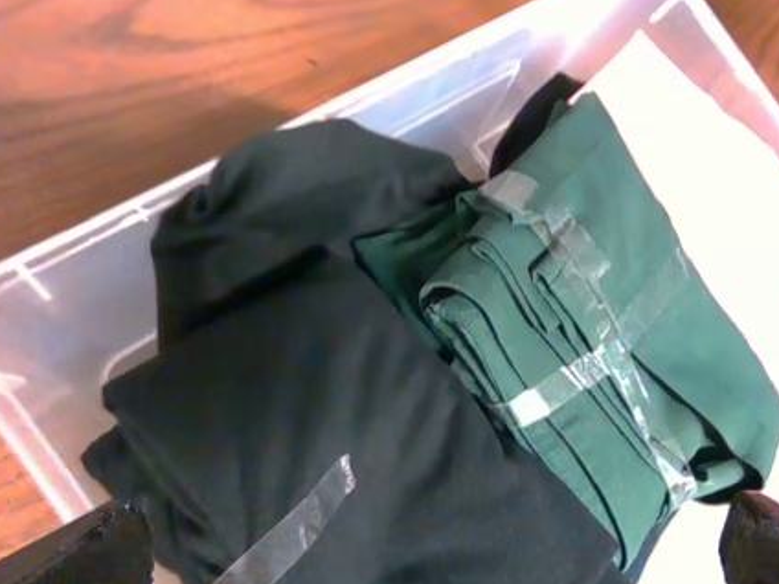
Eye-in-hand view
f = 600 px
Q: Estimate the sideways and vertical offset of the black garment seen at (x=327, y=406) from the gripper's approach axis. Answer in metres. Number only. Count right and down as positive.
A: -0.034, 0.052
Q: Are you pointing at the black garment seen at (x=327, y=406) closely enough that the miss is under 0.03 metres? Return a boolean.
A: False
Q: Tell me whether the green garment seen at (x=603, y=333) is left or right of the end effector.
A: right
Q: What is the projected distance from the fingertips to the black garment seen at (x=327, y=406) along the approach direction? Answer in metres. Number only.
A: 0.108
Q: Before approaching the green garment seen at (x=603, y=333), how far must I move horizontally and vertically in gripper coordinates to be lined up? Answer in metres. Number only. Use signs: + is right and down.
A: 0.072, 0.039
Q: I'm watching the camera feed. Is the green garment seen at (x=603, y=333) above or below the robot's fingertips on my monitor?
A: Above
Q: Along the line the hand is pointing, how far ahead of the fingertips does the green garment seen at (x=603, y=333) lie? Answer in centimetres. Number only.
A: 14.0
